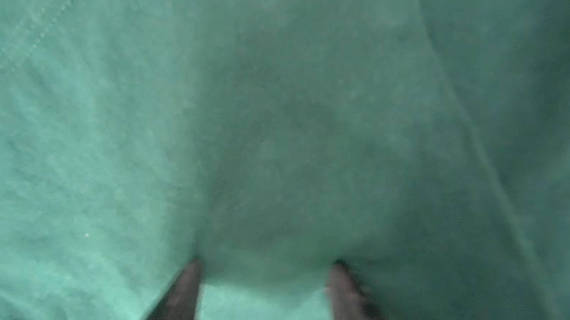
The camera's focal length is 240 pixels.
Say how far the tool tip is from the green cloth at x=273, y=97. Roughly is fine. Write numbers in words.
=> Six centimetres.
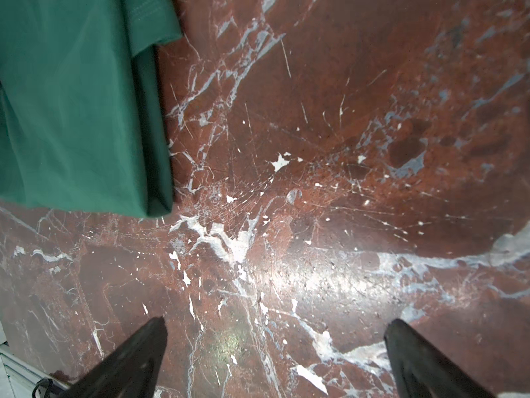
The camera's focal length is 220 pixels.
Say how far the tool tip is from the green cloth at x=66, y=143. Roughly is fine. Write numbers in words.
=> Twenty-six centimetres.
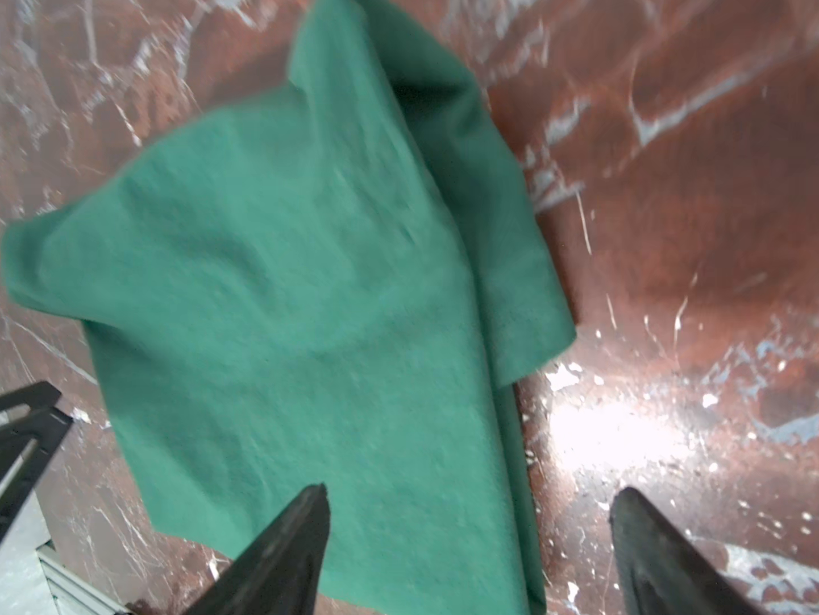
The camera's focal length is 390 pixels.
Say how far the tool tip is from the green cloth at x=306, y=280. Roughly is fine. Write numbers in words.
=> Ten centimetres.
